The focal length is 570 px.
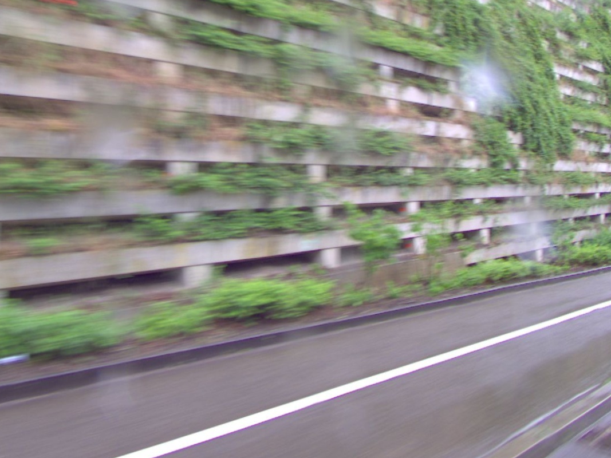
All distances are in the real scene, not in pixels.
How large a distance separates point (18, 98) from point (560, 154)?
13286 millimetres

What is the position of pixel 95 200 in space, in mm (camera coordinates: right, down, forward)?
(-2163, -278, 5672)

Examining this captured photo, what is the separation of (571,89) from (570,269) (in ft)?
26.6

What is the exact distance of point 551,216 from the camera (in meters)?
14.1

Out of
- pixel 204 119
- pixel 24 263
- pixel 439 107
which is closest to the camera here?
pixel 24 263

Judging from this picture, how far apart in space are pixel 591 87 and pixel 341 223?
14112 millimetres

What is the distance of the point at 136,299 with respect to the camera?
5.88 m

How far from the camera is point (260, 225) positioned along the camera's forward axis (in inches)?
290

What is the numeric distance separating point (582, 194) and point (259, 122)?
12373 millimetres

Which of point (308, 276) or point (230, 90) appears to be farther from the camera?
point (308, 276)

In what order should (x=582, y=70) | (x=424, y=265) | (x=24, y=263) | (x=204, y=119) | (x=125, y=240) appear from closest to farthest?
(x=24, y=263) < (x=125, y=240) < (x=204, y=119) < (x=424, y=265) < (x=582, y=70)

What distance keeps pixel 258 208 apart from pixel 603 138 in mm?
13879

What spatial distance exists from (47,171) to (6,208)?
1.70 ft

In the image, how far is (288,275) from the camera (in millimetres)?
7485

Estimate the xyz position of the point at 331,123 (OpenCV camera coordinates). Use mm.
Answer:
(383, -1533, 8643)

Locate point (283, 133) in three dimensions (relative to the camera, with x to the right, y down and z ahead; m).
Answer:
(-0.31, -1.25, 7.70)

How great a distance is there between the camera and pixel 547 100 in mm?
14578

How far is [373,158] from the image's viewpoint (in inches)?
369

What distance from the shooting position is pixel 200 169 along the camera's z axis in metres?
7.14

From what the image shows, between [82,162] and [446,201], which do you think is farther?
[446,201]

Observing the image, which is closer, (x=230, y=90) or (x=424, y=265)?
(x=230, y=90)

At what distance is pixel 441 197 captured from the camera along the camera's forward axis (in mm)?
10908

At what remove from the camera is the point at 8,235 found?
17.0ft
